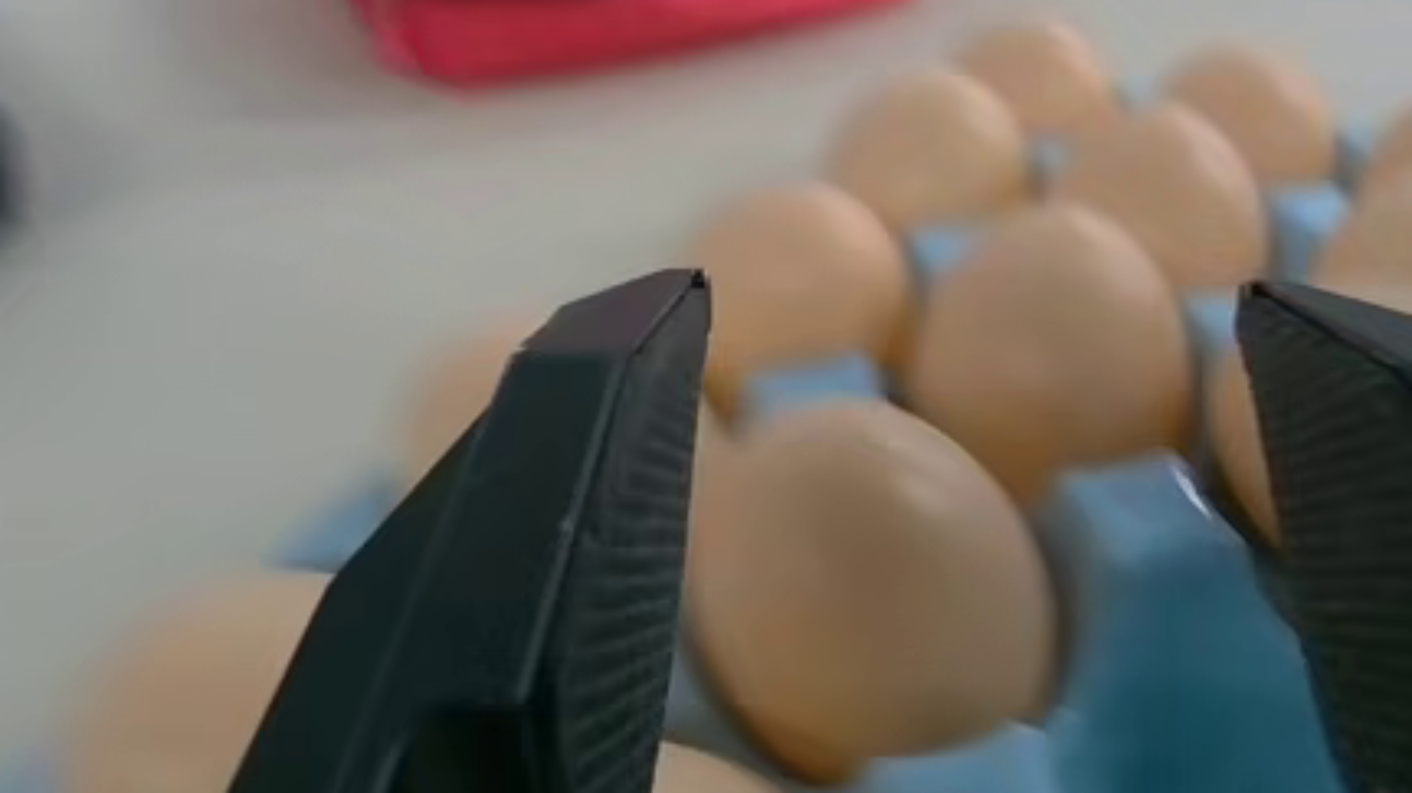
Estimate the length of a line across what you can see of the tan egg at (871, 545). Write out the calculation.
Actual size: about 3.6 cm
Endpoints: (871, 404), (871, 761)
Size in the image = 761 - 404 = 357 px
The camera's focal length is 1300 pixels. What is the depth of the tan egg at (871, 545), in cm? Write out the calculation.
Distance from the camera = focal length * actual size / size in the image = 1300 * 3.6 / 357 = 13.1 cm
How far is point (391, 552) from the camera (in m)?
0.07
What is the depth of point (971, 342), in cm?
16.9
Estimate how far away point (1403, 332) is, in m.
0.09
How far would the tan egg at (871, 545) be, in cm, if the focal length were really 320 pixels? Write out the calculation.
Distance from the camera = focal length * actual size / size in the image = 320 * 3.6 / 357 = 3.2 cm
